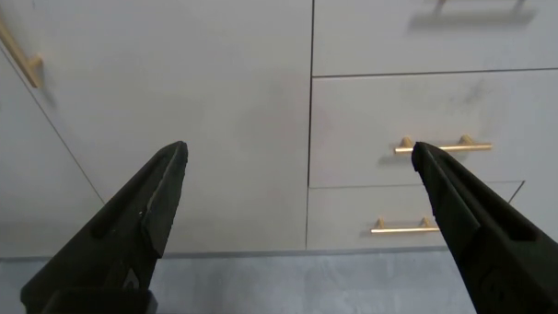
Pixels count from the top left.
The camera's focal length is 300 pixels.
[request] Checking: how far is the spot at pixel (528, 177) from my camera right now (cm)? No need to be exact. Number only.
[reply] 52
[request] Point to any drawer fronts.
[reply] (428, 111)
